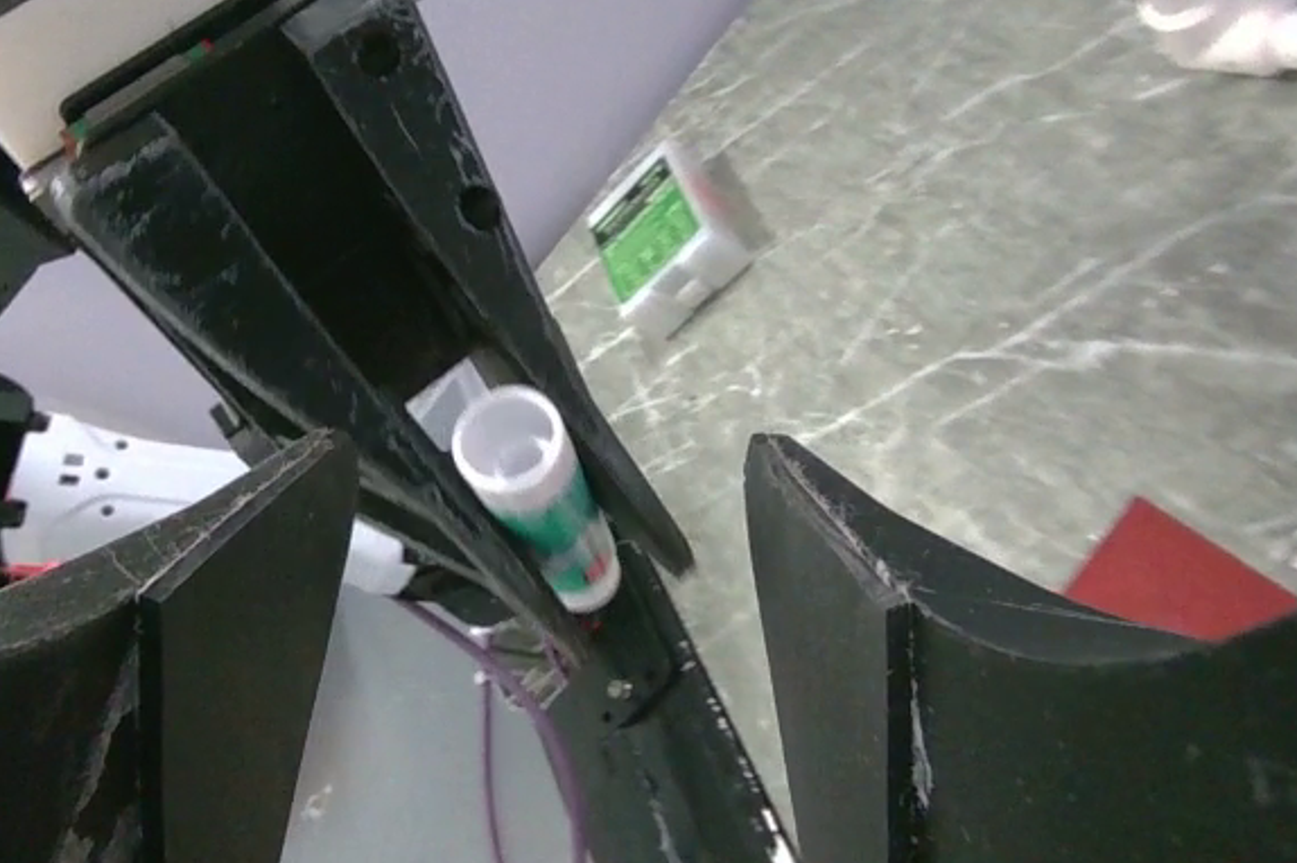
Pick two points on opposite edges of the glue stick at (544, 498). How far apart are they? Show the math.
Real size: about 1.6 cm
Edges: (502, 520), (583, 480)
Apparent size = sqrt((583 - 502)^2 + (520 - 480)^2) = 90 px
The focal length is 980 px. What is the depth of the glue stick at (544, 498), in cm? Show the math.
Depth = focal length * real size / apparent size = 980 * 1.6 / 90 = 17.4 cm
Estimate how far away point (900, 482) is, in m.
0.497
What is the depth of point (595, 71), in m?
0.748
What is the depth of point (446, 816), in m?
0.654
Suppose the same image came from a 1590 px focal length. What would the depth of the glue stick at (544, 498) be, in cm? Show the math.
Depth = focal length * real size / apparent size = 1590 * 1.6 / 90 = 28.3 cm
